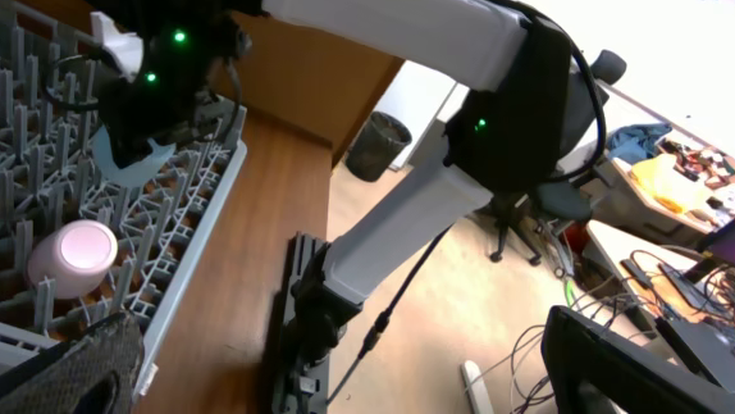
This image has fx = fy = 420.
depth of the pink cup at pixel column 72, row 258
About 39.6 centimeters.

Quick check: width of the pink cup at pixel column 72, row 258?
About 6.8 centimeters.

